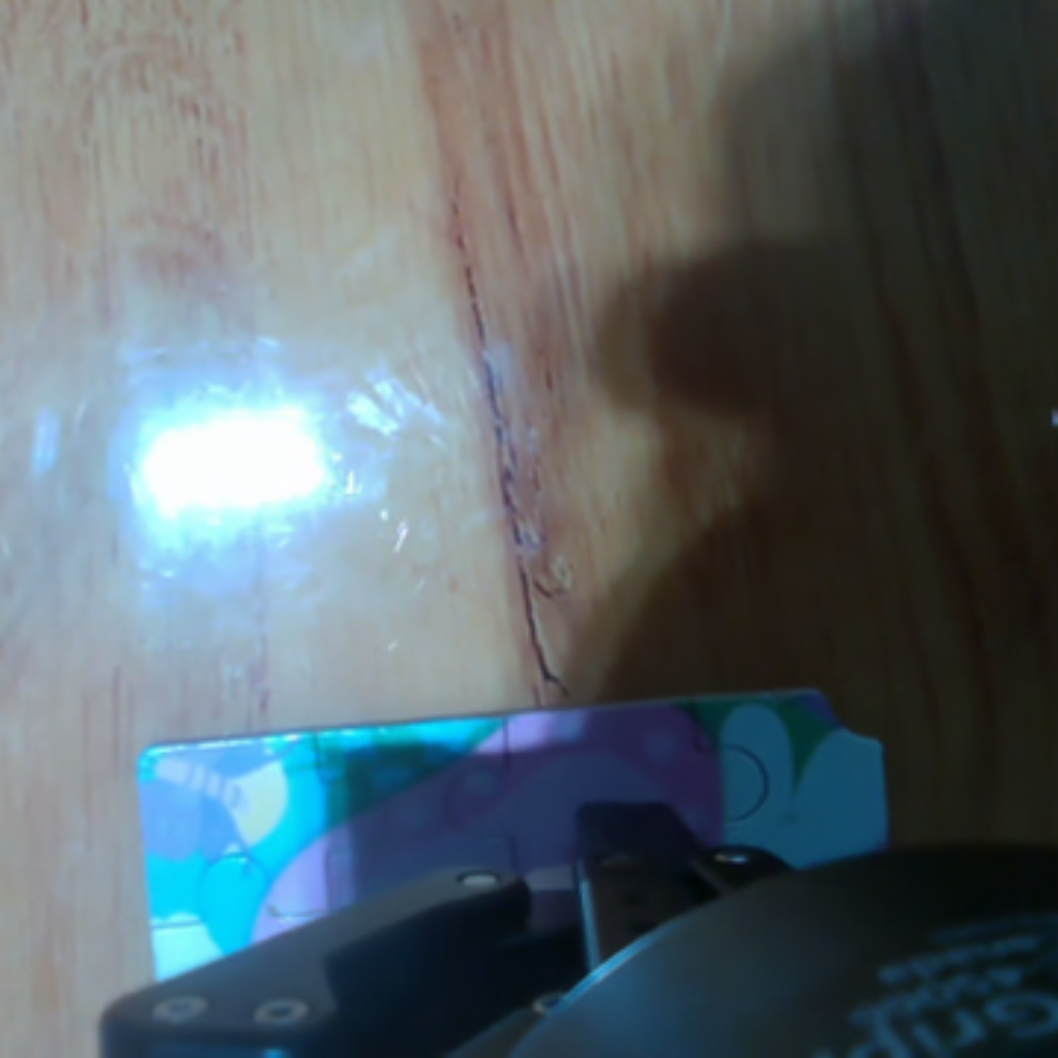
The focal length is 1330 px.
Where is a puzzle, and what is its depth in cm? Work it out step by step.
Location: (304, 818)
Edge pixels: (147, 862), (881, 791)
Size in pixels = sqrt((881 - 147)**2 + (862 - 791)**2) = 737 px
Physical size ~ 12.0 cm
Depth = focal length * physical size / size in pixels = 1330 * 12.0 / 737 = 21.7 cm
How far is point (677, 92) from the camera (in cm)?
21.1
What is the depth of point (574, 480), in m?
0.215
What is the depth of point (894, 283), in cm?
21.3
